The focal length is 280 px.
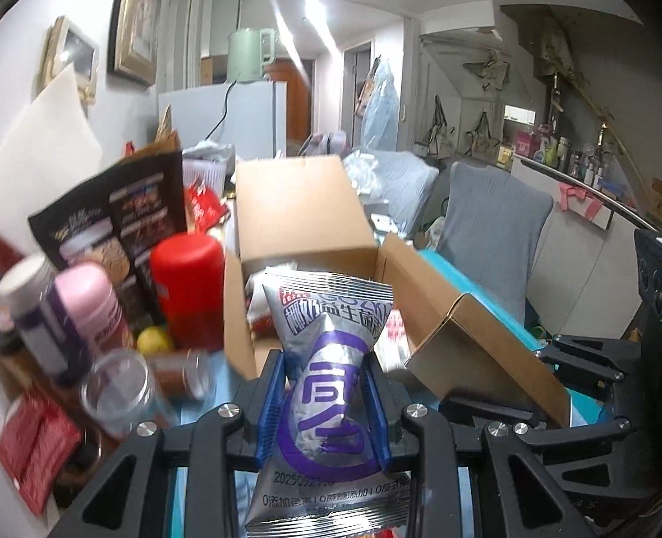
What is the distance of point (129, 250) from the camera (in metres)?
0.315

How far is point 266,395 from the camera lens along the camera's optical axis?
0.084 m

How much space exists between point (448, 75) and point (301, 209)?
88.41 inches

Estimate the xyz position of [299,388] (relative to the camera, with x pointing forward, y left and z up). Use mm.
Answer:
(85, 10, -39)

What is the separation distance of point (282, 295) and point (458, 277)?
0.534 metres

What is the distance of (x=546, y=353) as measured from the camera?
0.129 meters

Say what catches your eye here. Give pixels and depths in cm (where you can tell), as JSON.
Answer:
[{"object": "pink-lidded bottle", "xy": [91, 305], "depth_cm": 22.1}, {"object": "open cardboard box", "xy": [303, 215], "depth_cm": 47.6}, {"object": "grey chair", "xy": [492, 215], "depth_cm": 92.7}, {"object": "clear jar", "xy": [118, 391]}, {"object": "red canister", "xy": [188, 278], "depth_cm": 29.3}, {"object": "dark snack bag", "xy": [113, 220], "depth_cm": 28.5}]

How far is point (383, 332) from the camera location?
1.237ft

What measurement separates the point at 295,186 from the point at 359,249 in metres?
0.176

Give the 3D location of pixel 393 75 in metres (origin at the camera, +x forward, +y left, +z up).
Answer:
(1.847, -0.531, 1.614)

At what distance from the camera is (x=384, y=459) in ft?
0.208

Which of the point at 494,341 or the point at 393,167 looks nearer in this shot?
the point at 494,341

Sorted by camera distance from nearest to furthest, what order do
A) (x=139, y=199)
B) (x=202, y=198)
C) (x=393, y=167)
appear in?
(x=139, y=199)
(x=202, y=198)
(x=393, y=167)

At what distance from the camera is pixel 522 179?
1.423 meters

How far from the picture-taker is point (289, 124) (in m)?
3.568

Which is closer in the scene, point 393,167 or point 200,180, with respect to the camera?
point 200,180

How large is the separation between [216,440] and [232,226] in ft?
1.647

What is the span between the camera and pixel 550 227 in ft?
4.245
